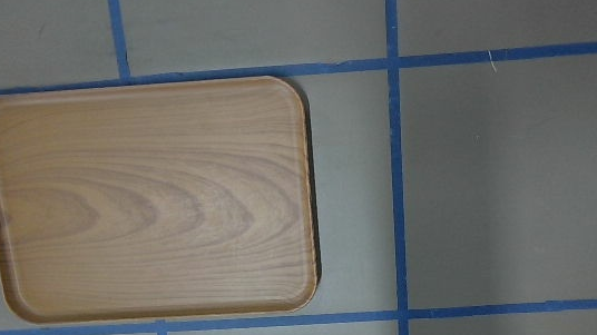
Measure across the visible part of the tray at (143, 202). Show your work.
Actual size ~ 22.4 cm
Opposite edges: (137, 86), (153, 317)
Apparent size = sqrt((153 - 137)**2 + (317 - 86)**2) = 232 px
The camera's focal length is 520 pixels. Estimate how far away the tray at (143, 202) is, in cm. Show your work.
Distance = focal length * actual size / apparent size = 520 * 22.4 / 232 = 50.2 cm
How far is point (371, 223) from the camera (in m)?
0.49
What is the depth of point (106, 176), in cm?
48.4
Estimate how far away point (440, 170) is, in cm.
47.5
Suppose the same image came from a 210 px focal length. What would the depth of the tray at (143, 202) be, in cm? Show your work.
Distance = focal length * actual size / apparent size = 210 * 22.4 / 232 = 20.3 cm
